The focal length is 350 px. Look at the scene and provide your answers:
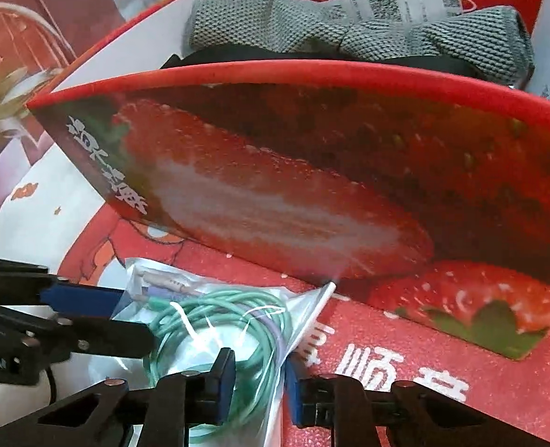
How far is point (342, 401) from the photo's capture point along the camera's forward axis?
0.251 ft

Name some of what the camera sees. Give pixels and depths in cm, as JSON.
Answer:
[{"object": "box", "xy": [323, 174], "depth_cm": 11.0}]

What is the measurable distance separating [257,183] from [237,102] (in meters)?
0.04

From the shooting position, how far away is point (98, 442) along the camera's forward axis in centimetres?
5.3

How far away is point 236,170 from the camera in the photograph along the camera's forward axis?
13.4 cm

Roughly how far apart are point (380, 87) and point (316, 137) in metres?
0.03

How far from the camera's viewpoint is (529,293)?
9.4 cm

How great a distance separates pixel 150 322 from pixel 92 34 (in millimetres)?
504

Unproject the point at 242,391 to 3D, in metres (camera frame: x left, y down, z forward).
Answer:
(0.014, 0.073, 0.141)

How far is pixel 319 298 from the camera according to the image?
175mm

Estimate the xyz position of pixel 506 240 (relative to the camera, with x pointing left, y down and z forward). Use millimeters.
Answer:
(-67, 2, 86)

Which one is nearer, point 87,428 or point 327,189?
point 87,428

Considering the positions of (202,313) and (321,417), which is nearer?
(321,417)

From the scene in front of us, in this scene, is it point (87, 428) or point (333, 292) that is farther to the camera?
point (333, 292)

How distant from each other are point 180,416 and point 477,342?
0.14 metres

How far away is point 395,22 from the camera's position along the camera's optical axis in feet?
0.81

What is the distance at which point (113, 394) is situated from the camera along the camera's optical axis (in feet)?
0.24

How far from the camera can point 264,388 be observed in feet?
0.46
